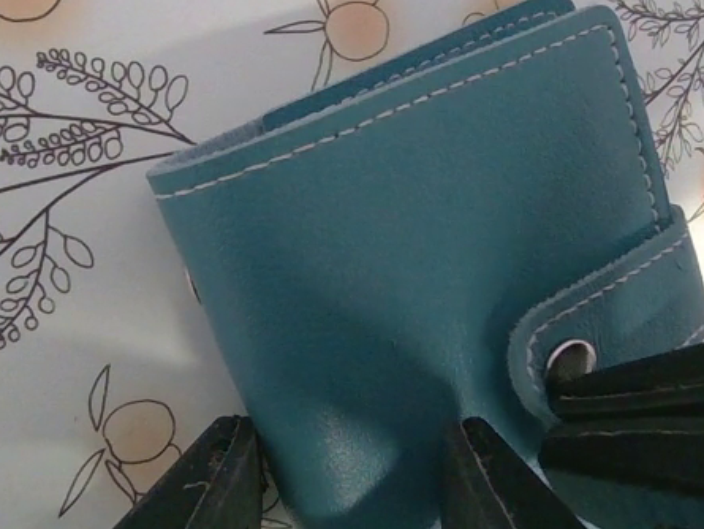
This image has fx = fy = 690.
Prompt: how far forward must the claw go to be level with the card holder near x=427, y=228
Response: 8 millimetres

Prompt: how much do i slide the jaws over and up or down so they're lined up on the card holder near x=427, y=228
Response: 10 millimetres to the right and 31 millimetres up

